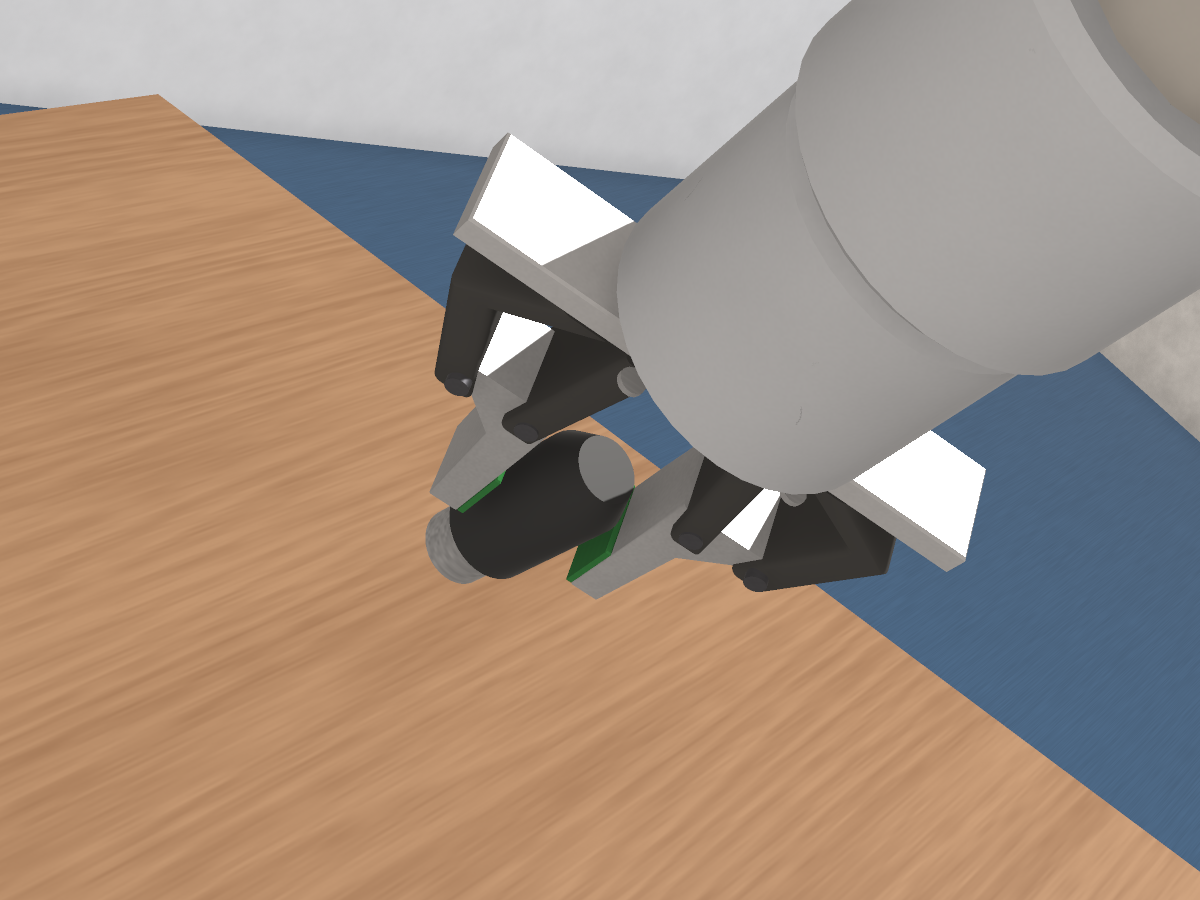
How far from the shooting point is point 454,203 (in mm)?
2775

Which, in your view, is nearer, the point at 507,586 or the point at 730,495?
the point at 730,495

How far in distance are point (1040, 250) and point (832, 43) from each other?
4.6cm

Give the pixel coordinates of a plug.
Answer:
(535, 509)

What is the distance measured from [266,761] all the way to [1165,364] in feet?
9.267

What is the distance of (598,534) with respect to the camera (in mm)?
424

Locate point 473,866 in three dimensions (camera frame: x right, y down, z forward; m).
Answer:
(-0.029, 0.097, 0.525)

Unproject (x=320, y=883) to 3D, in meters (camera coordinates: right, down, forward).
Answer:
(-0.062, 0.096, 0.499)

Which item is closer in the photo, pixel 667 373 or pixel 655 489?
pixel 667 373

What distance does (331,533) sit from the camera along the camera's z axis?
61.5 cm

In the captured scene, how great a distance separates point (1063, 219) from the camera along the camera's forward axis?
299 millimetres

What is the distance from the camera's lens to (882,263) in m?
0.318

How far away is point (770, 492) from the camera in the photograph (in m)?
0.422

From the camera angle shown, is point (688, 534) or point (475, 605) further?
point (475, 605)

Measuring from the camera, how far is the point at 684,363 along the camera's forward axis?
356 millimetres

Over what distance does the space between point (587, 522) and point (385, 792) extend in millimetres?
141

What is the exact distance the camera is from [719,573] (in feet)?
2.247

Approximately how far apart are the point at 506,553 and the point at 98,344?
0.826 feet
